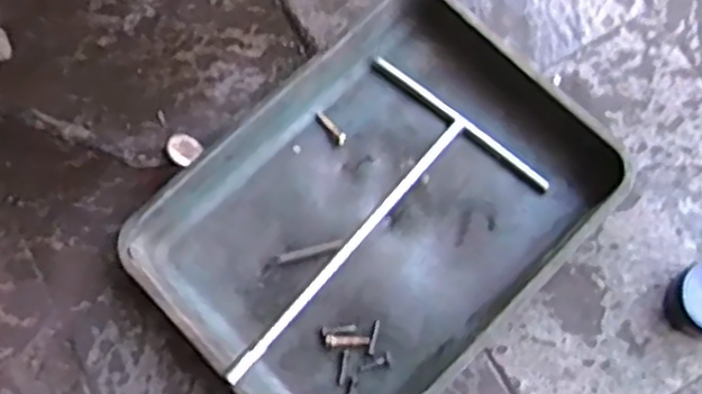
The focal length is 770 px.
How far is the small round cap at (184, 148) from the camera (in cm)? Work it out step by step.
Endpoints: (169, 136), (194, 161)
Physical size ≈ 2.9 cm
Size in the image = sqrt((194 - 169)^2 + (161 - 136)^2) = 35 px
Depth = focal length * physical size / size in the image = 770 * 2.9 / 35 = 63.8 cm
